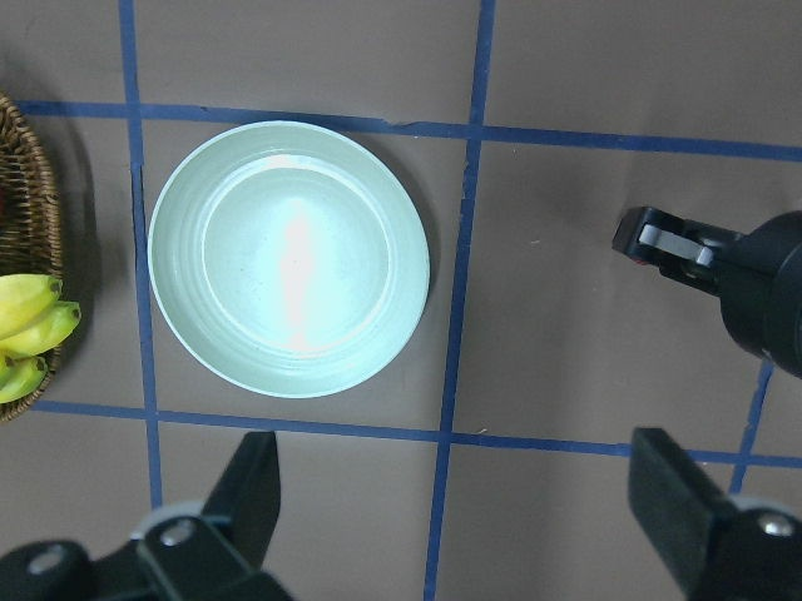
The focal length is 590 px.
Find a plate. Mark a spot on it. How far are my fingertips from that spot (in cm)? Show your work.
Where the fingertips would meet: pixel (453, 440), depth: about 15.9 cm
Plate: pixel (288, 251), depth: about 42.0 cm
Ahead = object depth - fingertip depth = 42.0 - 15.9 = 26.1 cm
Right of the fingertips: about -9.9 cm
Down from the fingertips: about -7.3 cm
Distance = sqrt(ahead^2 + right^2 + down^2) = sqrt(26.1^2 + (-9.9)^2 + (-7.3)^2) = 28.9 cm
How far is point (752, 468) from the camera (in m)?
0.467
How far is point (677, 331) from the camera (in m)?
0.436
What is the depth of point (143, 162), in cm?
41.2
